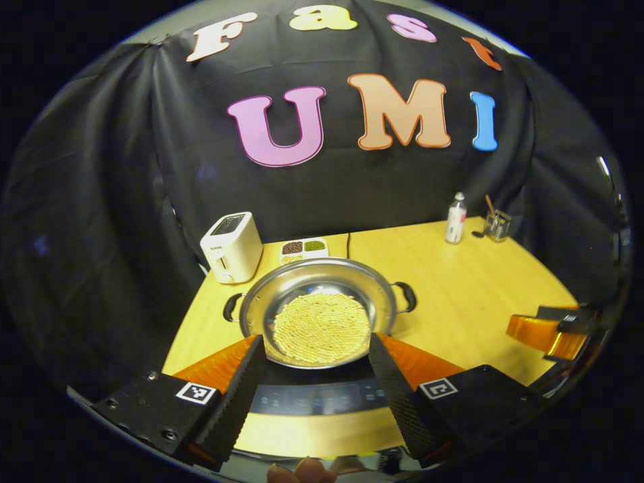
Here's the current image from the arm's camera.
The spot at pixel <361, 170> appears at a camera distance of 26.2 inches.
The distance of the spot at pixel <433, 298> from the white toaster near <231, 247> is about 21.6 inches.
In this image, the depth of the spot at pixel <239, 194> is roughly 27.5 inches.
